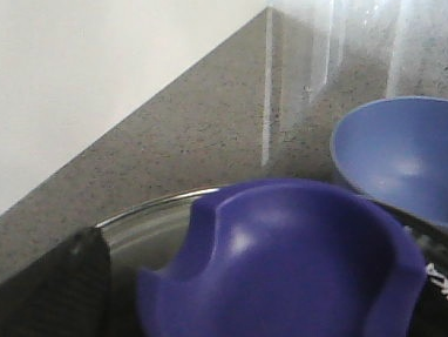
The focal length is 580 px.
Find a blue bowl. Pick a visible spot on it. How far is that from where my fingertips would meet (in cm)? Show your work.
Where the fingertips would meet: pixel (309, 272), depth ~ 11.6 cm
Blue bowl: pixel (280, 307), depth ~ 12.9 cm
Forward = object depth - fingertip depth = 12.9 - 11.6 = 1.3 cm
Right of the fingertips ~ -0.6 cm
Down from the fingertips ~ 1.1 cm
Total distance = sqrt(forward**2 + right**2 + down**2) = sqrt(1.3**2 + (-0.6)**2 + 1.1**2) = 1.8 cm
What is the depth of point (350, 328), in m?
0.123
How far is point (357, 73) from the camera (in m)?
0.616
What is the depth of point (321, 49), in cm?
65.5
